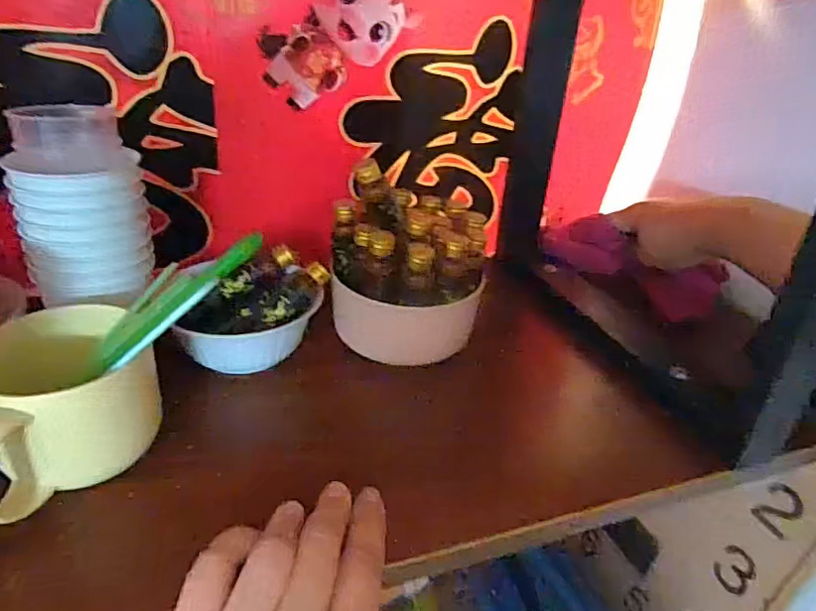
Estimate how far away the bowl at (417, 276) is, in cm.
37.0
